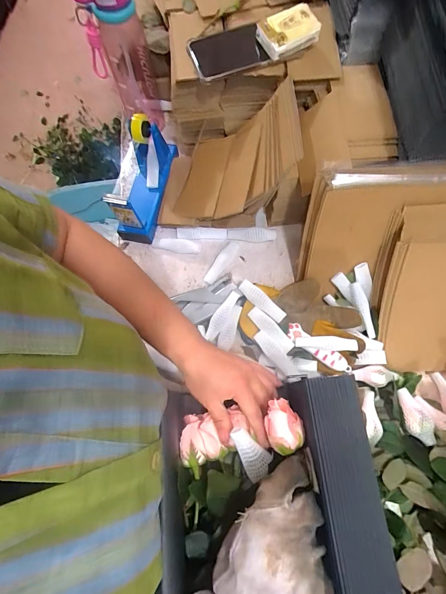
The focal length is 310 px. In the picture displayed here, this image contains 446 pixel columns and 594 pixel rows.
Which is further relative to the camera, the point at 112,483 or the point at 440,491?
the point at 440,491

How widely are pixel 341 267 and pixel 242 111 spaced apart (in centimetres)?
32.3

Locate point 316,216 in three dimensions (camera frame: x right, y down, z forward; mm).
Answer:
(136, -117, 457)

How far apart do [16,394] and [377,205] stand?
0.452 metres

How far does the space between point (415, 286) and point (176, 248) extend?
1.316 feet

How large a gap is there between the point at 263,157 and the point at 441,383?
0.447m

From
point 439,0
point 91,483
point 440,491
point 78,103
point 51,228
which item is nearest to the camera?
point 91,483

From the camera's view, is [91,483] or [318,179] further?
[318,179]

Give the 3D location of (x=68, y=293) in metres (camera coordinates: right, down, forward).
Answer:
(-0.109, -0.003, 0.220)

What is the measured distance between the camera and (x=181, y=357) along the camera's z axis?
1.218 feet

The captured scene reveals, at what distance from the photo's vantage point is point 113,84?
175.9 centimetres

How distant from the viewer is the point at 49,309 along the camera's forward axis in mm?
199

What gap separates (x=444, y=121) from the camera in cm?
35.2

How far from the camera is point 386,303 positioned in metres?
0.488

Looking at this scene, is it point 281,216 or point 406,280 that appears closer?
point 406,280

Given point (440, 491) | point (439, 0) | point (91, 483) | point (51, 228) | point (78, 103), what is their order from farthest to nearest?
point (78, 103) > point (440, 491) > point (439, 0) > point (51, 228) > point (91, 483)

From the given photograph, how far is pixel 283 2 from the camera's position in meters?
0.539

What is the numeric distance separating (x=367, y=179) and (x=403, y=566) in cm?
45.2

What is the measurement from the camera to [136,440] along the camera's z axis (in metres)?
0.218

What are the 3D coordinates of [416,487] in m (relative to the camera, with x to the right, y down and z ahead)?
(0.260, 0.256, 0.420)

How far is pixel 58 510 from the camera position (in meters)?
0.169

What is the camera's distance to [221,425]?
37.0cm

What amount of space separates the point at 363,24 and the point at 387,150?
19.8 cm
